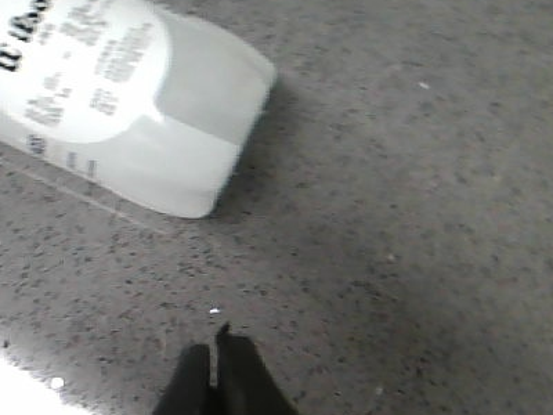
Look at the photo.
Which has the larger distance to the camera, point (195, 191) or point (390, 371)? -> point (390, 371)
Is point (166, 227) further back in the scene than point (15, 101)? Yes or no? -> yes
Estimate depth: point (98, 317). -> 276mm
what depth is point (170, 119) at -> 227mm
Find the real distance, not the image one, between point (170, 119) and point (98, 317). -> 97mm
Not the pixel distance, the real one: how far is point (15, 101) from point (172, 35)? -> 58mm
